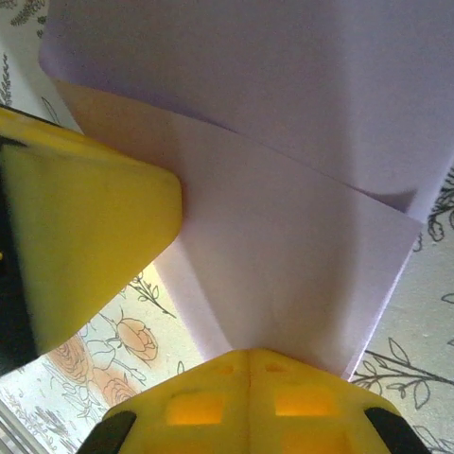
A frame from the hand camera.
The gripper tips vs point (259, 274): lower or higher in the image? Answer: Lower.
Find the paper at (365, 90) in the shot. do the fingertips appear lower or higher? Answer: Lower.
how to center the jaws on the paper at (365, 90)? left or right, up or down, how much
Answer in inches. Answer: Right by 0.7 inches, up by 2.6 inches.
